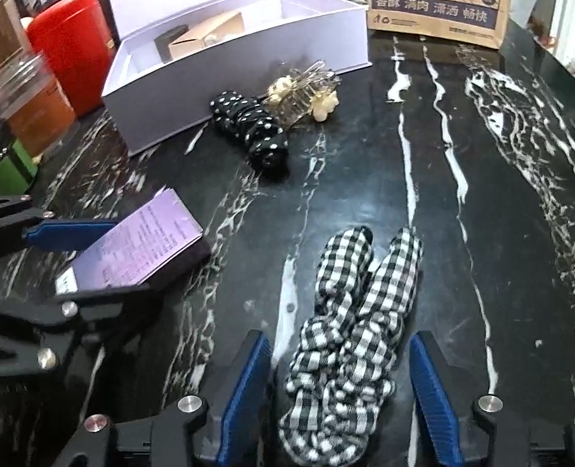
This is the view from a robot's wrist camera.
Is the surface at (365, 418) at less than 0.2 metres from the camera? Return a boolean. True
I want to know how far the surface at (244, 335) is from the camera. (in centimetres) 13.9 centimetres
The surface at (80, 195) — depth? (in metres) 0.240 metres
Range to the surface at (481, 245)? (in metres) 0.140 metres
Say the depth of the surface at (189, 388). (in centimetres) 12.9 centimetres
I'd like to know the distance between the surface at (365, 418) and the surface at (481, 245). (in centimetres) 10.0 centimetres
